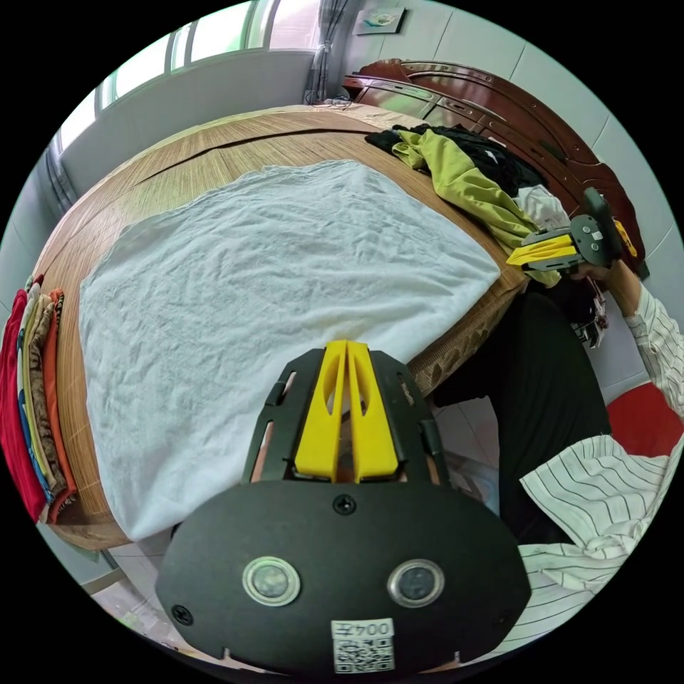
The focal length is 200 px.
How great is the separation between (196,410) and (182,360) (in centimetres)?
6.2

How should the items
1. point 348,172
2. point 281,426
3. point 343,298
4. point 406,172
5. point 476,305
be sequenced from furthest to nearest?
point 406,172 → point 348,172 → point 476,305 → point 343,298 → point 281,426

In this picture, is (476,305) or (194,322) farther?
(476,305)

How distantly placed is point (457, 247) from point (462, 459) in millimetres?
641

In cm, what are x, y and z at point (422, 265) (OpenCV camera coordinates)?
(12.8, -13.2, 29.4)

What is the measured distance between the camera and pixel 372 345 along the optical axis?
231 mm

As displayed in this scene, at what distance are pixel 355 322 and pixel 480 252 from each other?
32.6cm

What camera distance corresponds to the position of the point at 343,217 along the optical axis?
30.5cm

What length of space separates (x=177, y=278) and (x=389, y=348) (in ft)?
1.031

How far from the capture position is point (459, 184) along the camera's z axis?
35.8 centimetres

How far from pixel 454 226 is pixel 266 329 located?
1.413 ft

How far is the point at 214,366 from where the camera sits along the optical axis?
0.660 feet

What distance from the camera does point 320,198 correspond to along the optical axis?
0.323 meters

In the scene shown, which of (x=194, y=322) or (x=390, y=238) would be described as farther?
(x=390, y=238)

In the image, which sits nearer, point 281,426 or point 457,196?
point 281,426

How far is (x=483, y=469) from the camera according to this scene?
1.578 ft

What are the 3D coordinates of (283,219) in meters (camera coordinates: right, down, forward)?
(-0.099, -0.212, 0.284)

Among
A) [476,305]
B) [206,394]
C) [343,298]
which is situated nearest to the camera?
[206,394]

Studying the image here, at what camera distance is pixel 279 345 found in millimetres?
219

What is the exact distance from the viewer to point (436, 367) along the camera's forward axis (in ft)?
0.929

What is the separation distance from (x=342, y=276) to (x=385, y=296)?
0.064 metres

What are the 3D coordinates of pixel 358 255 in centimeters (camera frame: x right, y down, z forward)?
(2.3, -13.7, 28.0)

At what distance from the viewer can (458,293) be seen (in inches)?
11.36
